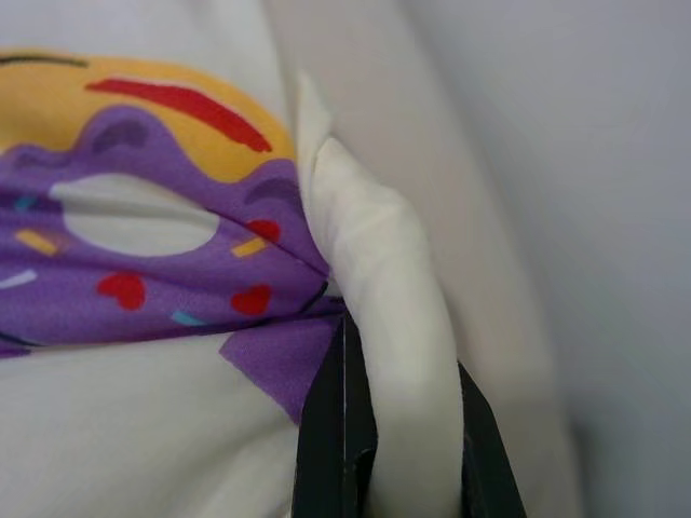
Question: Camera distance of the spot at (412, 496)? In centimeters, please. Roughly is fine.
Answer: 7cm.

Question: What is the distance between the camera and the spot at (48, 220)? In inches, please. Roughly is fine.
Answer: 4in.

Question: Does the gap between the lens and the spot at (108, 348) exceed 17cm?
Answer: No.

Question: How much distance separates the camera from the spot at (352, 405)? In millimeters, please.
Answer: 72mm.

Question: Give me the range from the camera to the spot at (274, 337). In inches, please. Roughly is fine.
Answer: 4in.

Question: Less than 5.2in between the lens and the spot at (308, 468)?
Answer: Yes.

